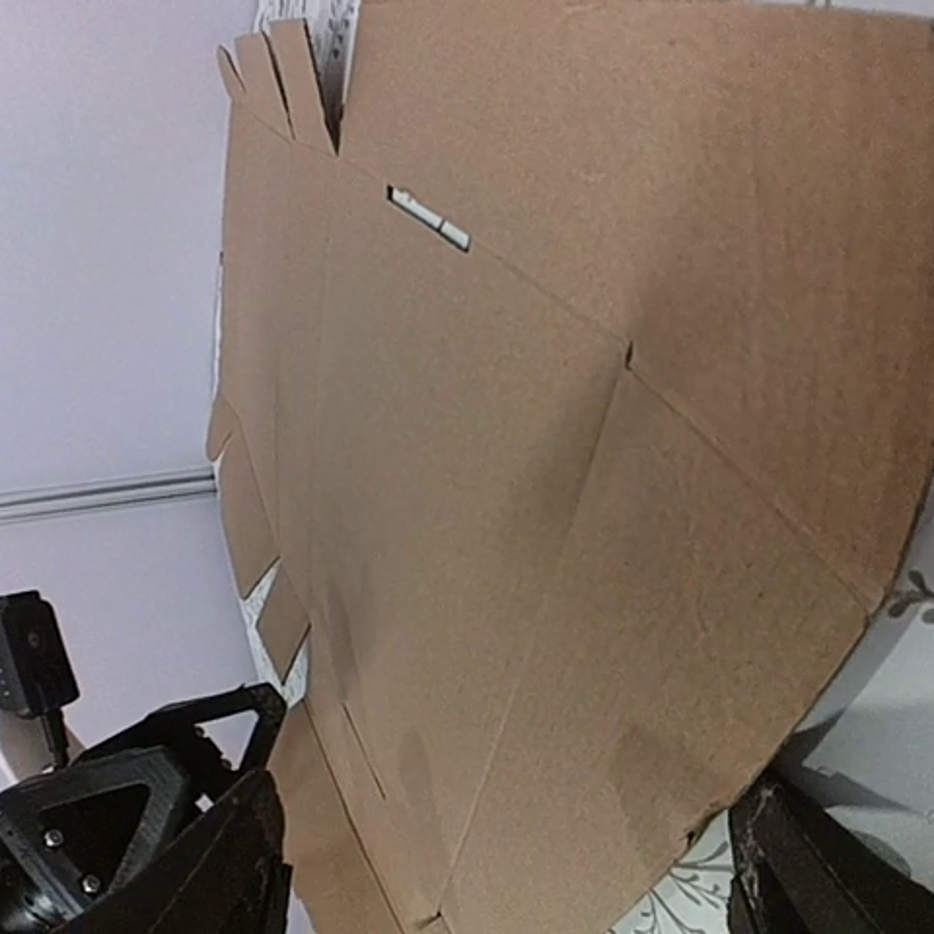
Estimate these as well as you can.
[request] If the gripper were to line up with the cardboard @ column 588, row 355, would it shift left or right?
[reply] Right.
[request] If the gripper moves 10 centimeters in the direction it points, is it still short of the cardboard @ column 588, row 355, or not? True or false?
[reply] False.
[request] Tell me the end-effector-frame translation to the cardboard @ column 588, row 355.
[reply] Right by 1.5 centimeters; up by 5.6 centimeters; forward by 5.1 centimeters.
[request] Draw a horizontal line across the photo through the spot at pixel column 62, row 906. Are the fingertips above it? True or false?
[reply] True.
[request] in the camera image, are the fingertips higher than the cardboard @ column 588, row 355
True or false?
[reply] False.
